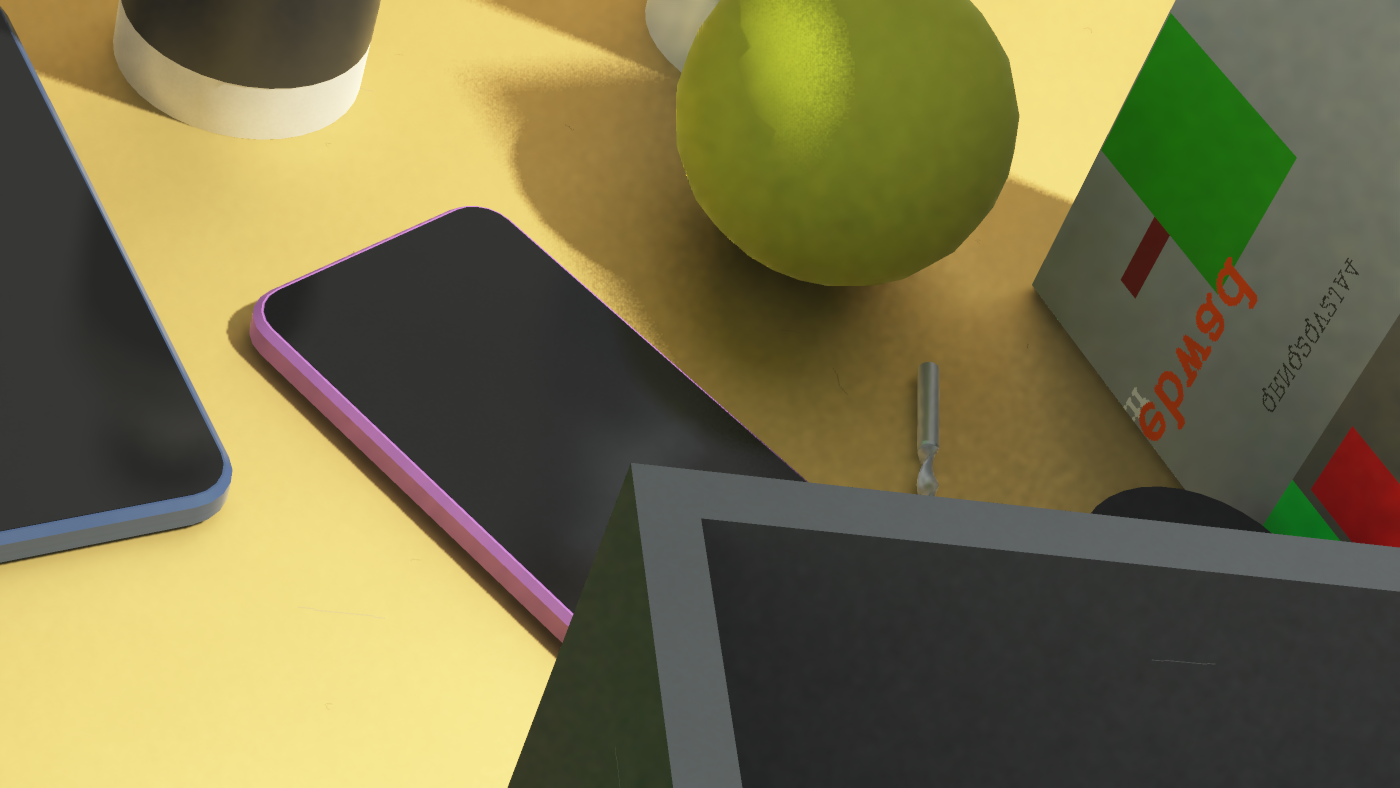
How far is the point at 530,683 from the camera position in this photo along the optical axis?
47.7cm

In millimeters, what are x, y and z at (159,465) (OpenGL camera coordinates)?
(-104, -14, -478)

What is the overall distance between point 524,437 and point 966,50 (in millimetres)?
132

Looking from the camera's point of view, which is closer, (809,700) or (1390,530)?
(809,700)

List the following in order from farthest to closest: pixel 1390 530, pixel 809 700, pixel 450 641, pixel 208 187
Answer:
pixel 208 187 > pixel 1390 530 > pixel 450 641 > pixel 809 700

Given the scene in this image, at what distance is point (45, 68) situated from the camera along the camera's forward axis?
563 millimetres

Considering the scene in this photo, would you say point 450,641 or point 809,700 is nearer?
point 809,700

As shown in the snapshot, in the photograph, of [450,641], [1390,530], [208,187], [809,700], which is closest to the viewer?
[809,700]

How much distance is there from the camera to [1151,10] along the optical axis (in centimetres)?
71.6

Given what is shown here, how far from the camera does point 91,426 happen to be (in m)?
0.481

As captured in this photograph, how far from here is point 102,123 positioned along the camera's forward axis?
21.87 inches

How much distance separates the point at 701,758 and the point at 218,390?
0.715 ft

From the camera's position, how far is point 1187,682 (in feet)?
1.284

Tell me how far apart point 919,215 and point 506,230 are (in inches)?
3.62

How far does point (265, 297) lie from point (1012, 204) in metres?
0.205

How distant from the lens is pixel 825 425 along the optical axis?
0.552 meters

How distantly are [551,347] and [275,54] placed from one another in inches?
3.60

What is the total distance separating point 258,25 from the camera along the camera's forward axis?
0.543m

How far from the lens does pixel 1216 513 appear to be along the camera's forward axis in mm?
538

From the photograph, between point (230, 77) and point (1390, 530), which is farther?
point (230, 77)

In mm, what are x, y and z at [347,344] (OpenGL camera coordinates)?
(-73, 10, -516)

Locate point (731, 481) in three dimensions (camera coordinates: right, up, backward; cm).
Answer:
(0.5, -1.3, -35.7)

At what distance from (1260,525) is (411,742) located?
19.6 cm
